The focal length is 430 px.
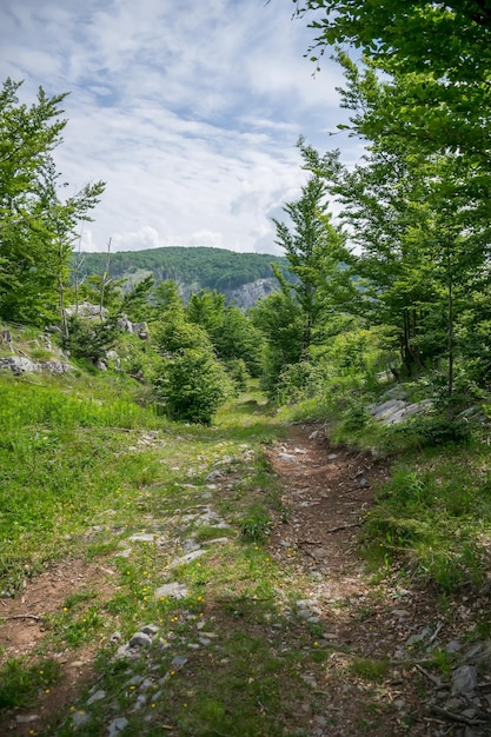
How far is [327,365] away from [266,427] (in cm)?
697

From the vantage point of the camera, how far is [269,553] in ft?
18.5

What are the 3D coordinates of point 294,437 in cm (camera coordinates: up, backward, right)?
(-215, -1345, 155)

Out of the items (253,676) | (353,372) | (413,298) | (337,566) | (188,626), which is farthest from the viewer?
(353,372)

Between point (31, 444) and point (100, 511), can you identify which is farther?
point (31, 444)

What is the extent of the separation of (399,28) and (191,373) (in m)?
12.8

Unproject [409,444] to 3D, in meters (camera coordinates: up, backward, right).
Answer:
(-1.41, -7.98, 3.04)

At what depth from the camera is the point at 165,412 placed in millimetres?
15242

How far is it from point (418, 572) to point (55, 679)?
370 cm

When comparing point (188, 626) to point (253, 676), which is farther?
point (188, 626)

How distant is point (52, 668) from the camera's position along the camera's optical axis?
3867 millimetres

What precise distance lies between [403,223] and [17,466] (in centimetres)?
1061

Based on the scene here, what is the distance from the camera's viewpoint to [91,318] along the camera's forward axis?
21312mm

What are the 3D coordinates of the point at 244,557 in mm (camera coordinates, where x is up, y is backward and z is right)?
(-2400, -5461, -15)

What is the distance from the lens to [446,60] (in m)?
3.21

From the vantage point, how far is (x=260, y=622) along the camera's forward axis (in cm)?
431

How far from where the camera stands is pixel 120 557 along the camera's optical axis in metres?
5.64

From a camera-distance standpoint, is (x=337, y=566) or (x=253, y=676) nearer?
(x=253, y=676)

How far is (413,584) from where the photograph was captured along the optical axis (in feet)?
15.2

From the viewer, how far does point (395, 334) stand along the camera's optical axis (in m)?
13.3

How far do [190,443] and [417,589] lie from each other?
26.6 ft

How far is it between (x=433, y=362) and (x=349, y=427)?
3416mm

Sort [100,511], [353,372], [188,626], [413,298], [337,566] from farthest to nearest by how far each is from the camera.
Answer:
[353,372] → [413,298] → [100,511] → [337,566] → [188,626]
